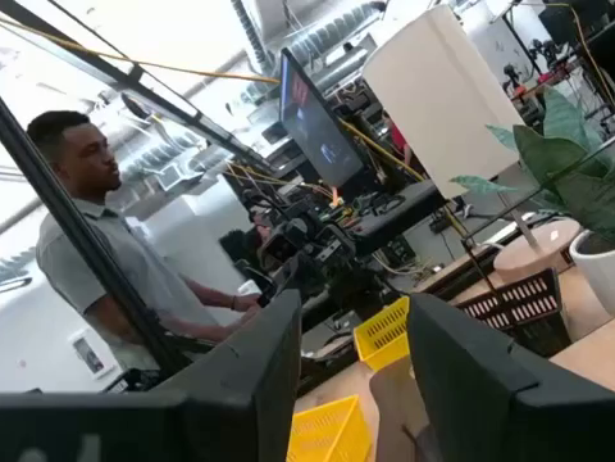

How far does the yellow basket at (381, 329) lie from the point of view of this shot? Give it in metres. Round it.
0.7 meters.

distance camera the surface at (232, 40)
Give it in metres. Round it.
3.7 meters.

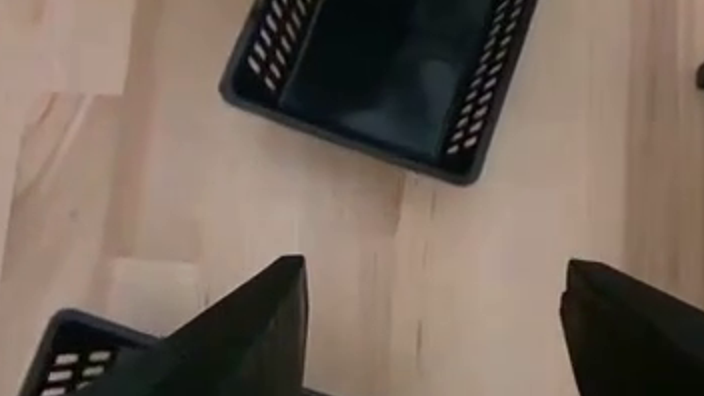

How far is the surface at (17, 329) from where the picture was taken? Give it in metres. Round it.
0.3 meters.

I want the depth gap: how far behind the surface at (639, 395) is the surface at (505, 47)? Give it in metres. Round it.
0.2 meters.

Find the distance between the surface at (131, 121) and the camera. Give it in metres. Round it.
0.3 meters.

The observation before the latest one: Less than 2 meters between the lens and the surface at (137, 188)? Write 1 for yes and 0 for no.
0

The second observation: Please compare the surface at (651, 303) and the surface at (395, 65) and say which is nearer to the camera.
The surface at (651, 303).

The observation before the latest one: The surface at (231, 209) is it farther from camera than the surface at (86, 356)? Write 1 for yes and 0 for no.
1

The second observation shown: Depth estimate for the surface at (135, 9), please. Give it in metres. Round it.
0.3 meters.

